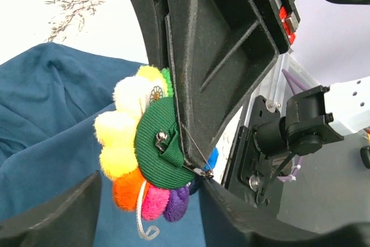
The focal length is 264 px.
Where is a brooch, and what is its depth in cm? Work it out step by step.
Position in the image: (145, 150)
Edges: (124, 78), (160, 216)
Apparent size = √((160 − 124)² + (216 − 78)²) = 143 px
True size ≈ 6.2 cm
Distance from the camera = focal length × true size / apparent size = 264 × 6.2 / 143 = 11.4 cm
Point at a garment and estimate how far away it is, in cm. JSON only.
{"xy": [25, 116], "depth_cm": 29.2}
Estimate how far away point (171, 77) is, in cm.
12.2
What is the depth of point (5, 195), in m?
0.187
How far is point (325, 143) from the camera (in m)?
0.389
